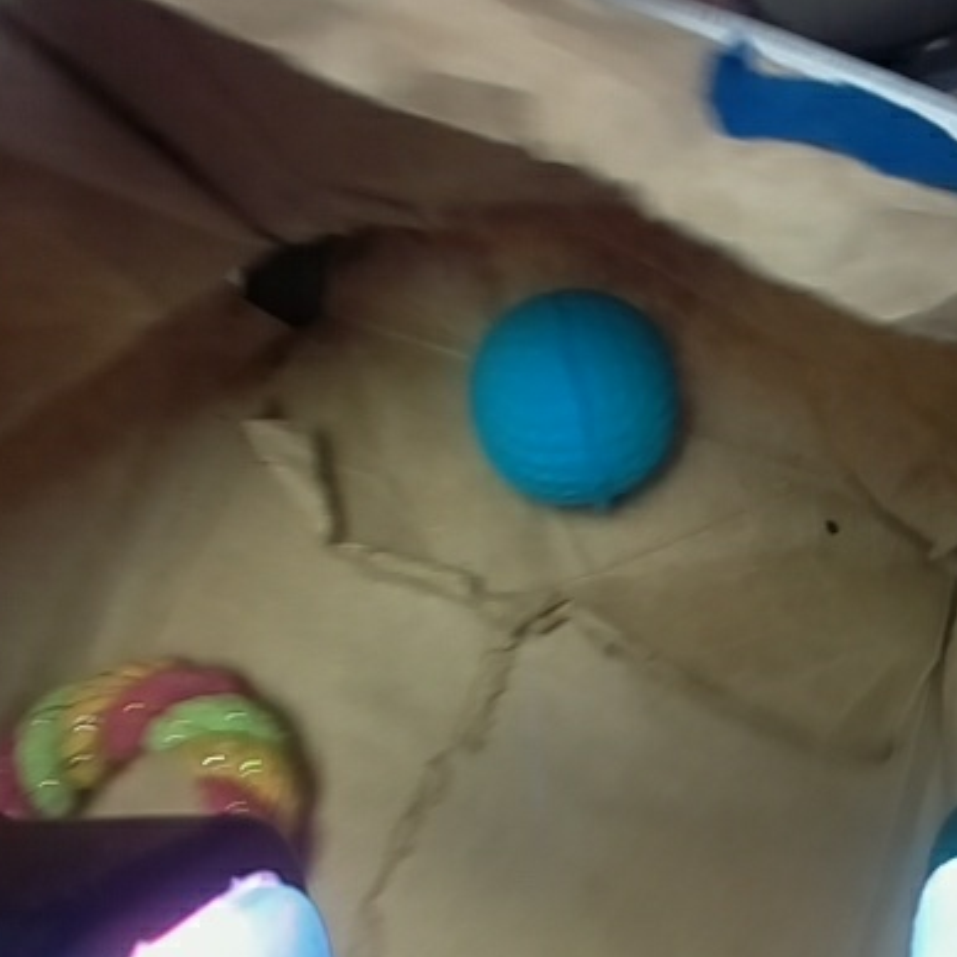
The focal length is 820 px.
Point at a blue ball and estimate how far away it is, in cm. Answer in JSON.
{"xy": [573, 395], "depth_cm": 14.1}
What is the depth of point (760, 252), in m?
0.070
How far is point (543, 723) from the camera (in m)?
0.160
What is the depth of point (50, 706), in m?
0.144
